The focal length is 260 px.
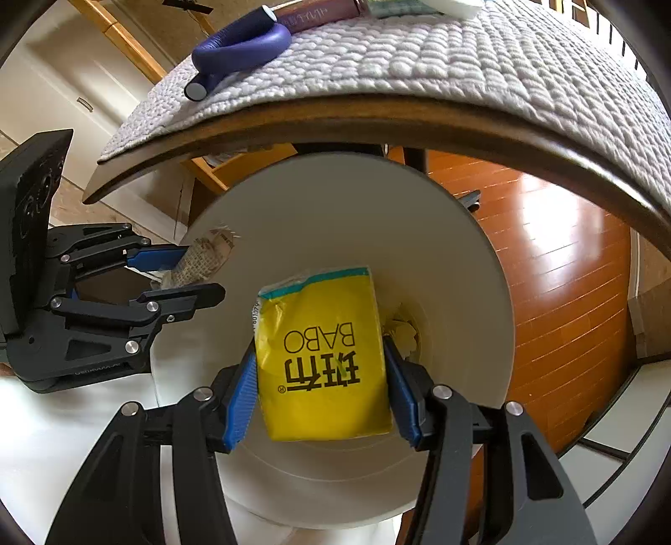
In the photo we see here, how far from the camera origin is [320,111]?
0.08 meters

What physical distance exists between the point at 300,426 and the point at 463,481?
65 mm

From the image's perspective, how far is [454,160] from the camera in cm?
103.5

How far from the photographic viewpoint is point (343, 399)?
9.0 centimetres

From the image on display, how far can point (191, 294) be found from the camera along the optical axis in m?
0.12

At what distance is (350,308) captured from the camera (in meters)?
0.10

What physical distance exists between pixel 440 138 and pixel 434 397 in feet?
0.27

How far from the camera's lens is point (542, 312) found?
708 mm

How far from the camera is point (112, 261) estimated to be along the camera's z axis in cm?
11.8

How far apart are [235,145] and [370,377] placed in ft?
0.39

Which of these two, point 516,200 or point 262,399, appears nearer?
point 262,399

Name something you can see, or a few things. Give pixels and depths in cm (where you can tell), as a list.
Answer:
- floor (562, 268)
- pink box (318, 13)
- bin (344, 201)
- yellow packet (323, 356): 9.7 cm

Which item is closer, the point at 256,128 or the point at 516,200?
the point at 256,128

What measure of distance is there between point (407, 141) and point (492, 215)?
3.536 feet

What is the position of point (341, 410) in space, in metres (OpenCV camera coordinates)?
(0.007, 0.048, 0.089)

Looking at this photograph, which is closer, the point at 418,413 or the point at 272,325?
the point at 418,413

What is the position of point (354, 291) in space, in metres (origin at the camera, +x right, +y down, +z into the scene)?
(0.013, 0.004, 0.104)

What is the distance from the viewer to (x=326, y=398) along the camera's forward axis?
0.09m
